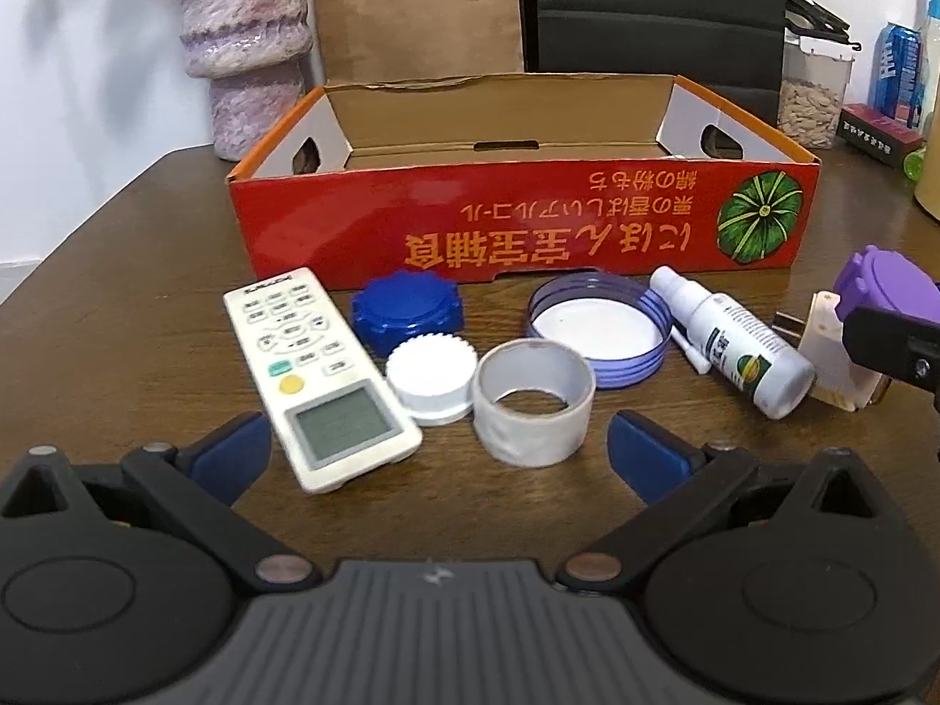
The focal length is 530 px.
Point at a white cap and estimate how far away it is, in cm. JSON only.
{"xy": [433, 378], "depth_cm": 20.7}
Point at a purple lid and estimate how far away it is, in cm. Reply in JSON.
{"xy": [890, 290], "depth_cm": 12.6}
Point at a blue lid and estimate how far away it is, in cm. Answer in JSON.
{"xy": [405, 307], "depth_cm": 24.5}
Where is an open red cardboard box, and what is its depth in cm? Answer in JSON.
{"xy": [515, 237], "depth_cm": 26.9}
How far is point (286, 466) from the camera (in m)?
0.19
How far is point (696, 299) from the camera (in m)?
0.23
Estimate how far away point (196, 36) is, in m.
0.42
